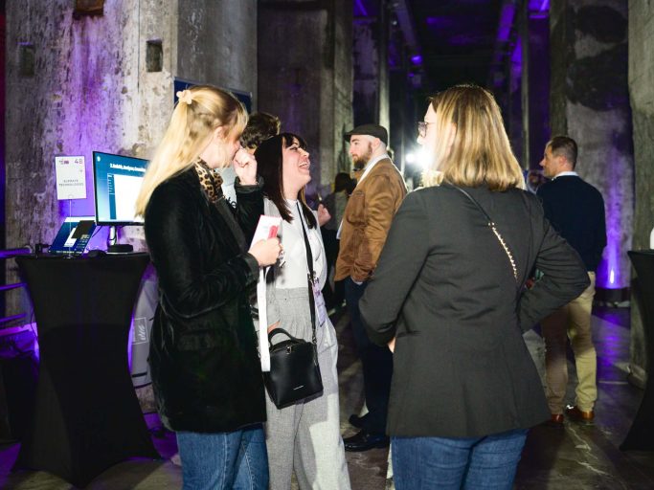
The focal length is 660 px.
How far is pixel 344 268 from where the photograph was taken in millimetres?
3911

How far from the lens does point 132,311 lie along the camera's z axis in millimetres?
3387

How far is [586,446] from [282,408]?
2.38 meters

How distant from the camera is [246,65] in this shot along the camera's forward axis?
5.54m

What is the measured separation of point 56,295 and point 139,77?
69.6 inches

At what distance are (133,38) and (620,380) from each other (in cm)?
448

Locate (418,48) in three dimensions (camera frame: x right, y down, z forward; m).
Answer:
(3.16, -6.77, 22.56)

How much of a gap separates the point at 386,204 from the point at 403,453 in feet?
7.75

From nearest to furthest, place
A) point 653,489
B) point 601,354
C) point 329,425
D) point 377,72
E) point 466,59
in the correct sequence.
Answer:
1. point 329,425
2. point 653,489
3. point 601,354
4. point 377,72
5. point 466,59

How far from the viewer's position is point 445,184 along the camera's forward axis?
1559 mm

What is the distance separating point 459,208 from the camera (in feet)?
4.95

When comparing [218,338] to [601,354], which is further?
[601,354]

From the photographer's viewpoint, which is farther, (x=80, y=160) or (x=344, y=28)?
(x=344, y=28)

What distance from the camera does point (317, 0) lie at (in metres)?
9.80

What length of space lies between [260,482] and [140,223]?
5.85ft

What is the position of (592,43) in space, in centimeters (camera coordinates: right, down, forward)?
(355, -270, 874)

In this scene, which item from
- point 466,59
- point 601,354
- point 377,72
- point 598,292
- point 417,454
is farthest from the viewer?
point 466,59

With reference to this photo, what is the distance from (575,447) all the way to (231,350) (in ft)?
9.03

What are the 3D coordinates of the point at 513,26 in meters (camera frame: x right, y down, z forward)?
(5.40, -6.33, 18.93)

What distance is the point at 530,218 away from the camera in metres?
1.64

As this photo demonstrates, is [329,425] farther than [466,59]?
No

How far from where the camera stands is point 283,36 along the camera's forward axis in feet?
32.2

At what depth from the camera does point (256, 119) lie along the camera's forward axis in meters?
2.86
